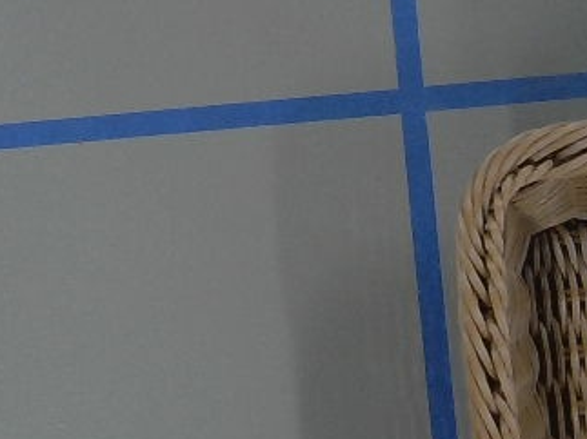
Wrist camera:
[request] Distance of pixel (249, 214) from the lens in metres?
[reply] Somewhere near 0.337 meters.
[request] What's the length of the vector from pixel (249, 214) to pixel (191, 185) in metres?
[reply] roughly 0.026 meters
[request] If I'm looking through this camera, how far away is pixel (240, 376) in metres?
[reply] I'd estimate 0.337 meters.
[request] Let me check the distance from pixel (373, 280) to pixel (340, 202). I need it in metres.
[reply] The distance is about 0.034 meters.
